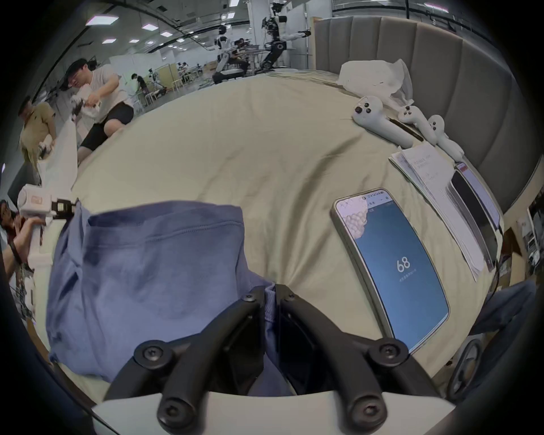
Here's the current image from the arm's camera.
Looking at the spot at (x=367, y=311) and the spot at (x=226, y=90), the camera sits closer to the spot at (x=367, y=311).
From the camera's viewpoint, the closer of the spot at (x=261, y=130) and the spot at (x=211, y=292) is the spot at (x=211, y=292).
The estimated depth of the spot at (x=367, y=136) from the camera is 20.8cm.
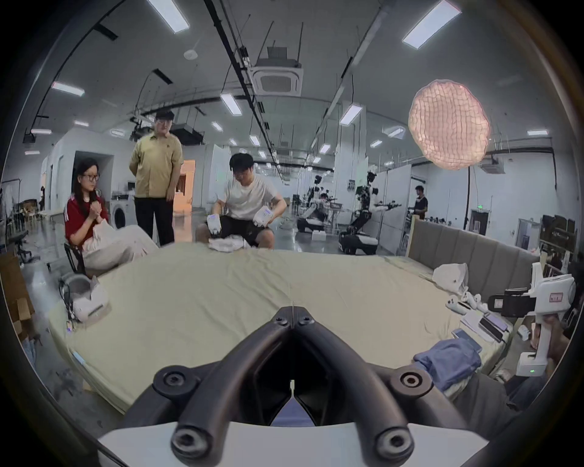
Looking at the spot at (x=169, y=214) and the spot at (x=221, y=110), the camera sits closer to the spot at (x=169, y=214).
From the camera's viewpoint, the closer of the spot at (x=397, y=146) and the spot at (x=226, y=95) is the spot at (x=226, y=95).
The estimated depth of the spot at (x=304, y=131) from the camera is 667.4cm.
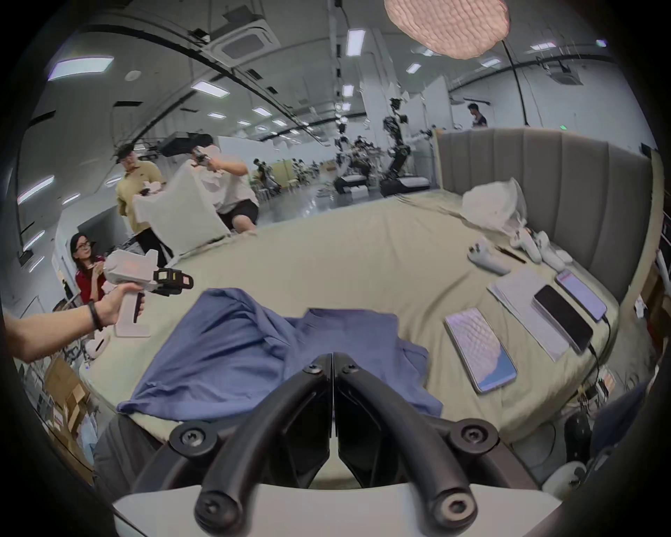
Looking at the spot at (x=281, y=101) and the spot at (x=472, y=146), the camera sits closer to the spot at (x=472, y=146).
From the camera's viewpoint, the closer of the spot at (x=449, y=214) and the spot at (x=259, y=244) is the spot at (x=449, y=214).
The estimated depth of the spot at (x=188, y=298) from the camera is 58.4cm.
